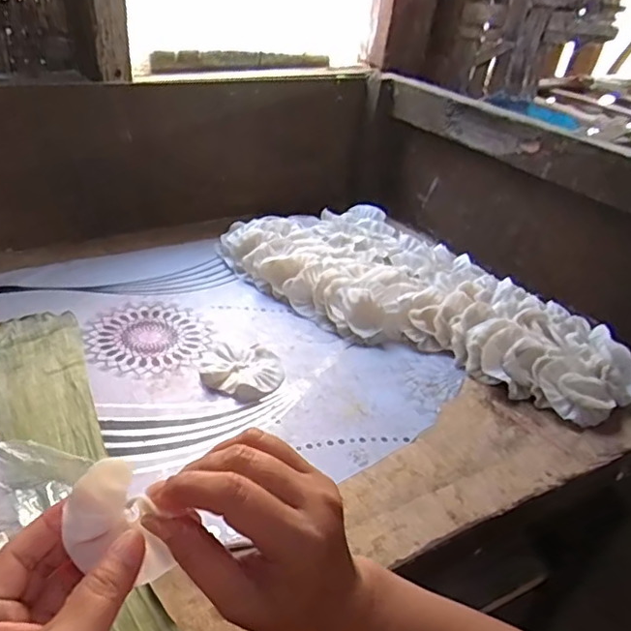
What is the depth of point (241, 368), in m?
0.541
